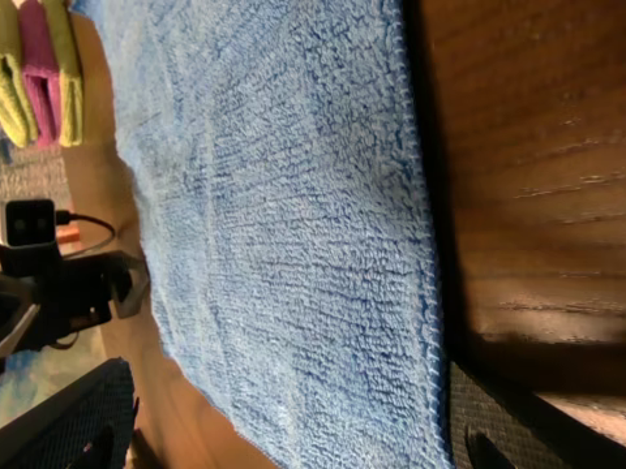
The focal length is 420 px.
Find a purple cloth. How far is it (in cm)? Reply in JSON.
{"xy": [41, 71], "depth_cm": 47.0}
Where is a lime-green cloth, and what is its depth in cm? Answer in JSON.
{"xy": [74, 80], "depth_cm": 48.3}
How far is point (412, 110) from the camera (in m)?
0.086
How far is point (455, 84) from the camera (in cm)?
7.8
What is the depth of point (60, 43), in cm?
47.9
